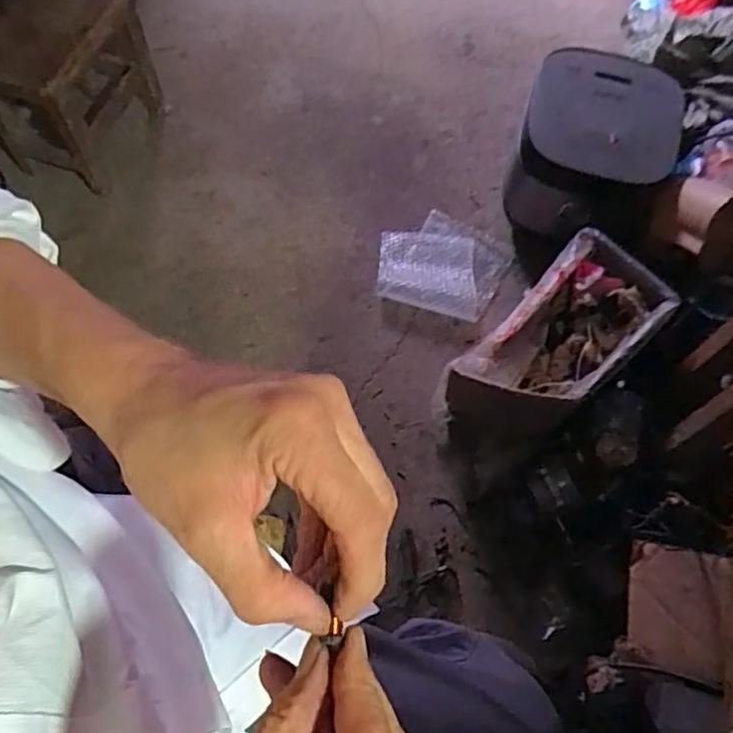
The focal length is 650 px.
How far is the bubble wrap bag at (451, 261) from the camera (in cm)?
121.8
